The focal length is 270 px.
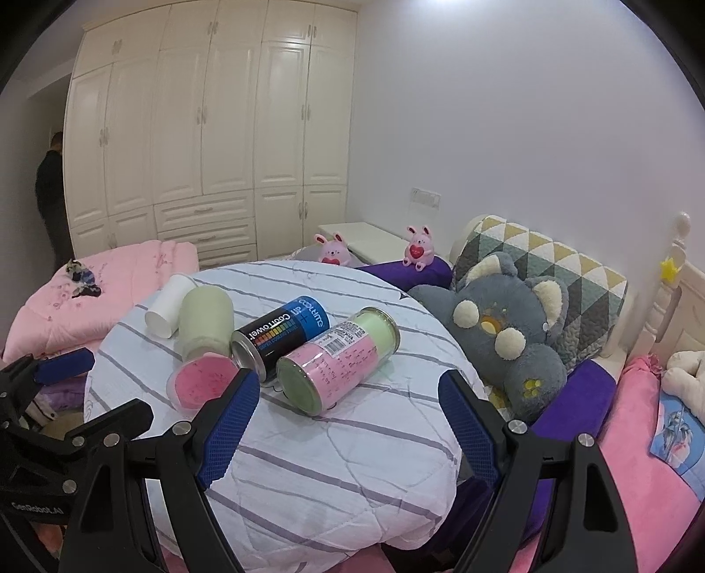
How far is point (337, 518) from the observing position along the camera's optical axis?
0.516ft

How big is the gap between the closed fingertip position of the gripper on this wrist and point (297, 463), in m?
0.130

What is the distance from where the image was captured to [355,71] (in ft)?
5.423

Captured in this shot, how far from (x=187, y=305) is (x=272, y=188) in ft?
6.181

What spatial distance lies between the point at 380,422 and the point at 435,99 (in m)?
1.574

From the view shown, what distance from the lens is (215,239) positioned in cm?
187.7

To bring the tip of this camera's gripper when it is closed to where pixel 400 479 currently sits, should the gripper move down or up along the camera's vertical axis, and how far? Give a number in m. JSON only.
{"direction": "down", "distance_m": 0.113}

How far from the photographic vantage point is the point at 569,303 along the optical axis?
0.624 metres

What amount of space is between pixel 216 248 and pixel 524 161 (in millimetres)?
2055

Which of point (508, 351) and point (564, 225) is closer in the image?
point (508, 351)

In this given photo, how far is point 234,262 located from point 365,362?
79.64 inches

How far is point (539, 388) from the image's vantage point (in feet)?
1.719

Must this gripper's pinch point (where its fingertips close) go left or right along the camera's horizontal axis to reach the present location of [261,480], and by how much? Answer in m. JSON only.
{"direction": "left", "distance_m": 0.071}

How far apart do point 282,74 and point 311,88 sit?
26.9cm

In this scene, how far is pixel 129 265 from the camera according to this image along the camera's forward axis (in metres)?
0.968

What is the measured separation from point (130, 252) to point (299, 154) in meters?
1.431

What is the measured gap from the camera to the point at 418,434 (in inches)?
9.17

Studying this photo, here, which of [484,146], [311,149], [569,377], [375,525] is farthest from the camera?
[311,149]

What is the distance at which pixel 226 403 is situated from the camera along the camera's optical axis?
0.277ft

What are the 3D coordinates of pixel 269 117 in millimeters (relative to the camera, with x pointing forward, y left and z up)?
(1633, 590, 1380)

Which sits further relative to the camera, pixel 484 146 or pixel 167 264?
pixel 167 264

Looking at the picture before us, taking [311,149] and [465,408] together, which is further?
[311,149]

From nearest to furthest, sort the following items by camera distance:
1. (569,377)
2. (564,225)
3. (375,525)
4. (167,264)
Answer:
(375,525), (569,377), (564,225), (167,264)

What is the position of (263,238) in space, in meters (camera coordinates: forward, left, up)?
(2.066, 0.677, 0.514)

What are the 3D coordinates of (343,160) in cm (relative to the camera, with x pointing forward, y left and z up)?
(206.5, 3.7, 119.3)

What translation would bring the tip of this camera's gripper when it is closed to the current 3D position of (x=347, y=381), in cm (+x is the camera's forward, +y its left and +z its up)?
(12.3, 0.1, -3.8)

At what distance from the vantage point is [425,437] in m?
0.230
